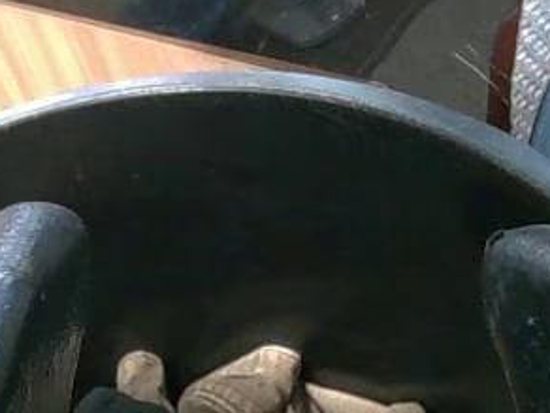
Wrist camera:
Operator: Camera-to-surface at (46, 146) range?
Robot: 9.7in
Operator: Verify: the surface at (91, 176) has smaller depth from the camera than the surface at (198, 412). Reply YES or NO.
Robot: YES
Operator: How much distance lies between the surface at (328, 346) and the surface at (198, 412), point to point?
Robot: 2.3in
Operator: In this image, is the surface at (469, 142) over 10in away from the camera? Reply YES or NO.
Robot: NO
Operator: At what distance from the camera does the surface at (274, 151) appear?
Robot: 9.2in
